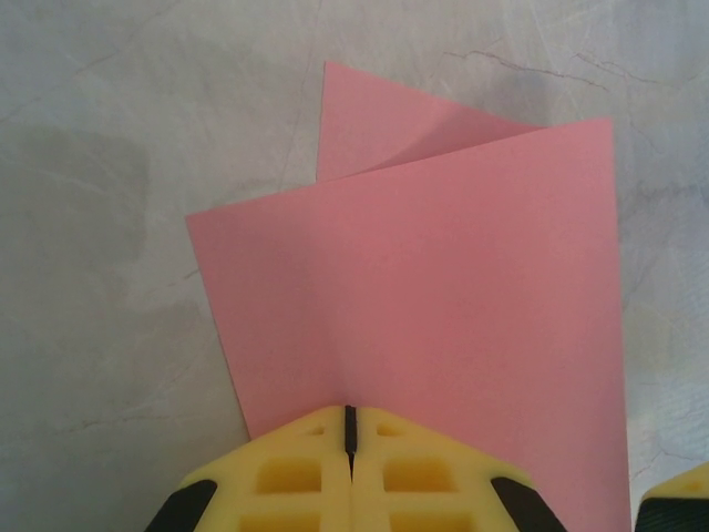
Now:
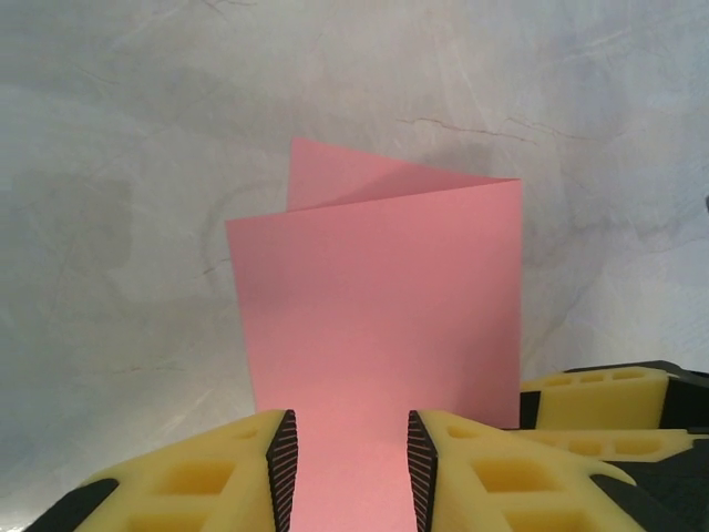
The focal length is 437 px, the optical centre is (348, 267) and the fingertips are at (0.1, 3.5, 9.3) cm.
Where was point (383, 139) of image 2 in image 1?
[428, 79]
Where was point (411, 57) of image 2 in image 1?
out of view
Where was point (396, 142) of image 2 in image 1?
[444, 84]
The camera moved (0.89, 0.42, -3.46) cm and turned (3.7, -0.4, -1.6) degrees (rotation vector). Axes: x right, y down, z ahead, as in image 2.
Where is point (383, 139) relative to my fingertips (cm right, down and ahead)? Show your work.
Same point in image 1: (428, 79)
Lens distortion: small
Corrected for the turn = (428, 79) rotated by (-3.7, 0.4, 1.6) degrees = (434, 114)
Parallax in x = 434 - 383 = 51 px
Pixels from centre = 434 - 348 = 86 px
Depth = (focal length * move right - pixels from centre * move ahead) / parallax = (437 * 0.89 - 86 * (-3.46)) / 51 = (388.93 - (-297.56)) / 51 = 686.49 / 51 = 13.5 cm
Right of the camera = (x - centre x) * depth / focal length = (383 - 348) * 13.5 / 437 = 1.1 cm
Down from the camera = (y - centre y) * depth / focal length = (139 - 267) * 13.5 / 437 = -4.0 cm
Offset = (right, down, depth) - fingertips = (1.1, -4.0, 13.5) - (0.1, 3.5, 9.3) = (1.0, -7.5, 4.2) cm
Between the fingers? no
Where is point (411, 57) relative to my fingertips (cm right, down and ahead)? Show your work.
Same point in image 1: out of view, so can't triangulate
Depth: about 13.8 cm
Right of the camera = (x - centre x) * depth / focal length = (411 - 348) * 13.8 / 437 = 2.0 cm
Down from the camera = (y - centre y) * depth / focal length = (57 - 267) * 13.8 / 437 = -6.6 cm
Offset = (right, down, depth) - fingertips = (2.0, -6.6, 13.8) - (0.1, 3.5, 9.3) = (1.9, -10.1, 4.5) cm
Between the fingers? no
